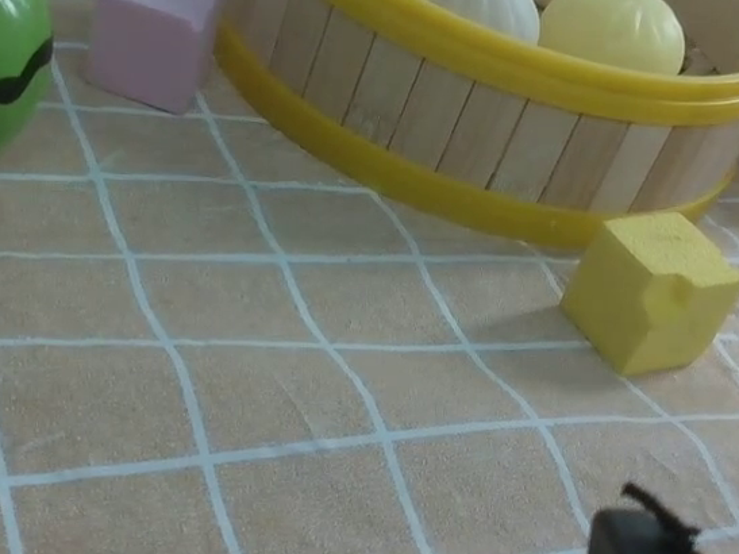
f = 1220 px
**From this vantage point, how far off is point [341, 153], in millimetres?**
407

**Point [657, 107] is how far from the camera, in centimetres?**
39.5

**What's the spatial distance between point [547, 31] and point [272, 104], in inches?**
4.1

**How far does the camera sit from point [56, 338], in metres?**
0.301

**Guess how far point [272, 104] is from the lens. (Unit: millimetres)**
417

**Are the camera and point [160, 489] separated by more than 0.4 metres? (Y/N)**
N

